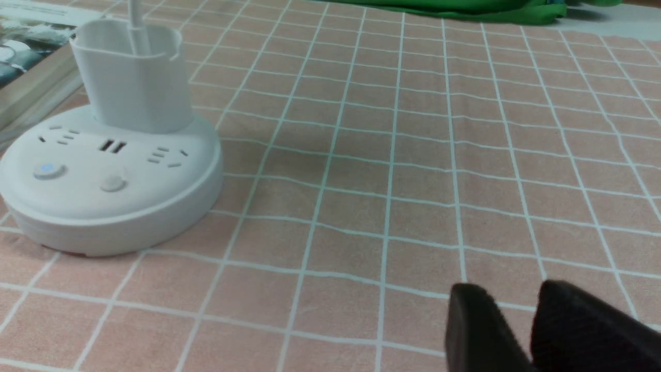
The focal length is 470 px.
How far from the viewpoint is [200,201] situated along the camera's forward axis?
0.981 feet

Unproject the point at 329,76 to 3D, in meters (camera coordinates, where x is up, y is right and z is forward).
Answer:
(0.117, -0.011, 0.463)

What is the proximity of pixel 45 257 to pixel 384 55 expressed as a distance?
37.0 centimetres

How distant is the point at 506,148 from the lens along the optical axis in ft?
1.281

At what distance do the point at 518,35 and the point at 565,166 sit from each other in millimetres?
264

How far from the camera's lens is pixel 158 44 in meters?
0.310

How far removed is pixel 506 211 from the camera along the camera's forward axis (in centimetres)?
33.2

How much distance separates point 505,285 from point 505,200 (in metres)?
0.080

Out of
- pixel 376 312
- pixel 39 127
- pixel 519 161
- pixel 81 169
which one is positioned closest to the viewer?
pixel 376 312

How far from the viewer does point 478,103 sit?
0.443m

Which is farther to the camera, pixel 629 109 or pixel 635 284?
pixel 629 109

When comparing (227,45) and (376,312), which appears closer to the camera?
(376,312)

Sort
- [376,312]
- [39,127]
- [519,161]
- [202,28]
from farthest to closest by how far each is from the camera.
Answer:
1. [202,28]
2. [519,161]
3. [39,127]
4. [376,312]

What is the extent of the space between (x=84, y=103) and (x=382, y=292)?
0.302m

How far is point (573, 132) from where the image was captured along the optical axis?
0.418 meters

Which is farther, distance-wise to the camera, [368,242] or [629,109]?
[629,109]

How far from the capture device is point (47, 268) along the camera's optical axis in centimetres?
26.8

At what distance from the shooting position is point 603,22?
24.85 inches

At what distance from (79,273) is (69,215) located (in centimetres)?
3.4

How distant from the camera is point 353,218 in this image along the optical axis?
317mm

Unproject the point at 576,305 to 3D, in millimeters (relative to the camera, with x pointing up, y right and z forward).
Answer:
(-22, 48, 95)

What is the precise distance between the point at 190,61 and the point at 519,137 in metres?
0.319

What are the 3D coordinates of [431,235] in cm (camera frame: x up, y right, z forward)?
(-2.7, 6.0, 30.9)
